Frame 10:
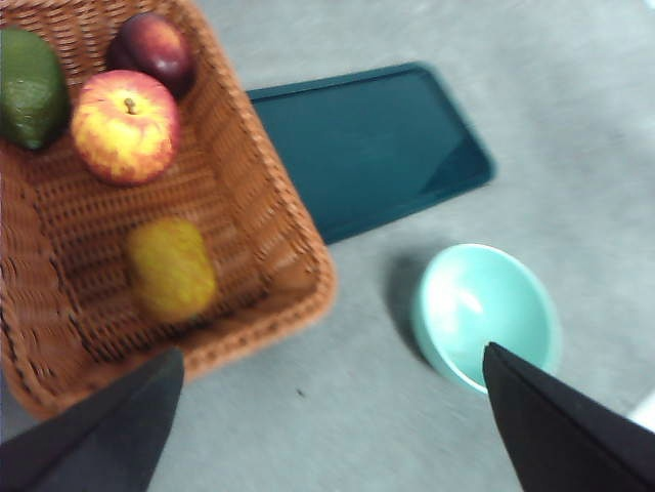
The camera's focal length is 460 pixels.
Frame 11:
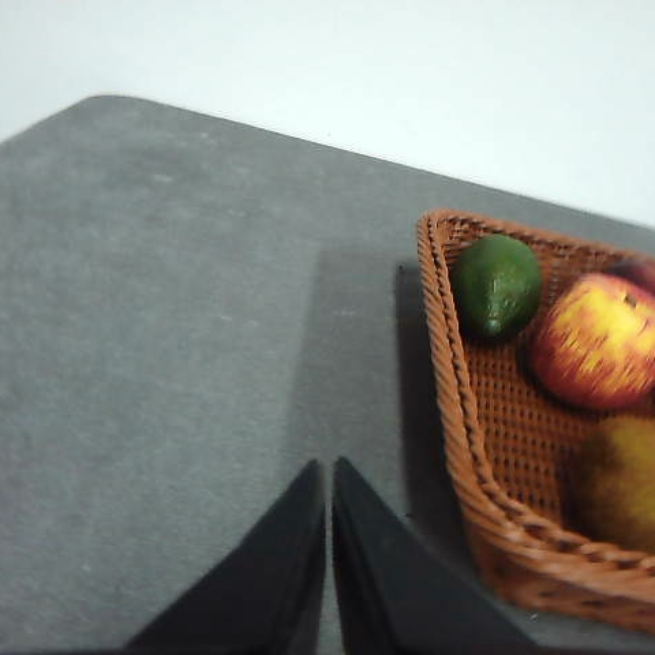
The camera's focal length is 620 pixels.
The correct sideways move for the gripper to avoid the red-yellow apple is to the left.
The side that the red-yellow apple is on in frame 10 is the left.
